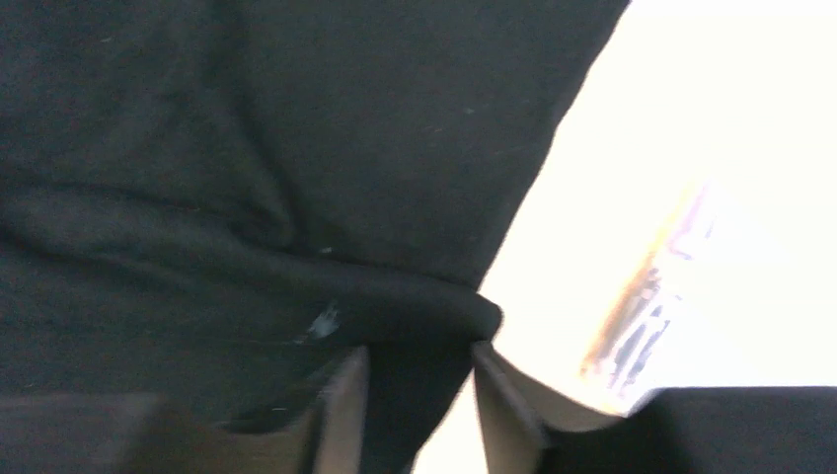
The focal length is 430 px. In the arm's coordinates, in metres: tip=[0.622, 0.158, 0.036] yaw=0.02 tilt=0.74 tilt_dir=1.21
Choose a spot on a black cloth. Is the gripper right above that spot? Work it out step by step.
Black cloth: at (271, 155)
Where the gripper would land: (413, 343)
Offset right in the image ≈ -0.047 m
Offset up in the image ≈ 0.066 m
Image right, in the arm's axes = (cos(yaw), sin(yaw)) = (cos(0.02), sin(0.02)) = (1.000, 0.020)
Image up, in the arm's axes = (-sin(yaw), cos(yaw)) = (-0.020, 1.000)
Move = offset right × image right + offset up × image up = -0.047 × (1.000, 0.020) + 0.066 × (-0.020, 1.000) = (-0.048, 0.065) m
Target = tip + move = (0.622, 0.158) + (-0.048, 0.065) = (0.574, 0.223) m
Distance to move = √((-0.048)² + 0.065²) = 0.081 m
Lined up (within 0.02 m)? 0.081 ≥ 0.02, so no
